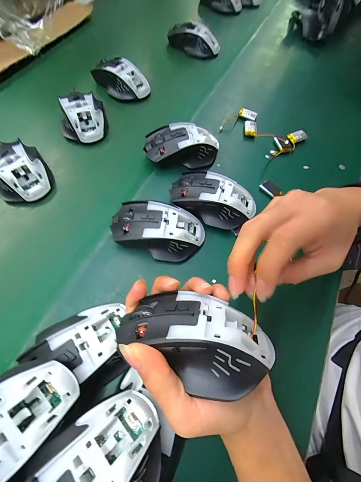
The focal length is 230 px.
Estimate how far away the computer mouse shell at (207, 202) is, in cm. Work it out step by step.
Edge pixels: (181, 175), (250, 219)
Real size ≈ 10.9 cm
Apparent size = √((250 − 181)² + (219 − 175)²) = 82 px
Distance from the camera = focal length × real size ÷ apparent size = 230 × 10.9 ÷ 82 = 30.6 cm
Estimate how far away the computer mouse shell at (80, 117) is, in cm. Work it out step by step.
Edge pixels: (83, 93), (83, 144)
Real size ≈ 8.3 cm
Apparent size = 144 − 93 = 51 px
Distance from the camera = focal length × real size ÷ apparent size = 230 × 8.3 ÷ 51 = 37.4 cm
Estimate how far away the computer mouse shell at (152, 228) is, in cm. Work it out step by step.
Edge pixels: (117, 212), (200, 247)
Real size ≈ 11.4 cm
Apparent size = √((200 − 117)² + (247 − 212)²) = 90 px
Distance from the camera = focal length × real size ÷ apparent size = 230 × 11.4 ÷ 90 = 29.1 cm
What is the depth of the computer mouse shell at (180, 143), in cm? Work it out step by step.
Edge pixels: (144, 142), (219, 148)
Real size ≈ 11.5 cm
Apparent size = √((219 − 144)² + (148 − 142)²) = 75 px
Distance from the camera = focal length × real size ÷ apparent size = 230 × 11.5 ÷ 75 = 35.3 cm
